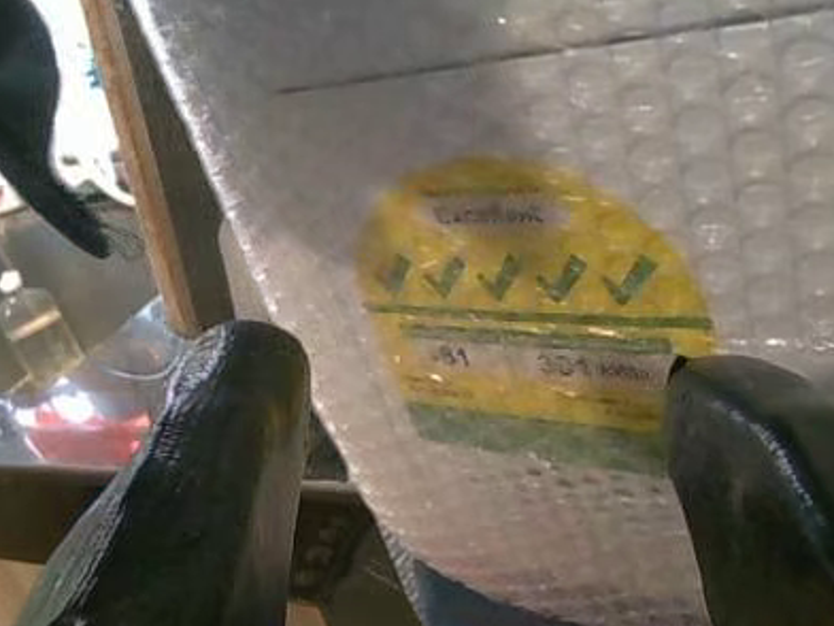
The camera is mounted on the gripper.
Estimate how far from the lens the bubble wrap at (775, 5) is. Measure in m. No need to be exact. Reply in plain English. The bubble wrap at (775, 5) sits 0.13 meters from the camera.
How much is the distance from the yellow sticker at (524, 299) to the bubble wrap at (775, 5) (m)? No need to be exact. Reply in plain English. The yellow sticker at (524, 299) and the bubble wrap at (775, 5) are 0.08 meters apart.
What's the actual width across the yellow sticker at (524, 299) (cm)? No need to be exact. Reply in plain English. The yellow sticker at (524, 299) measures 8 centimeters across.
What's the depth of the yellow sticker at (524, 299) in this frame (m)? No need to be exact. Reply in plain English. The yellow sticker at (524, 299) is at a depth of 0.18 meters.
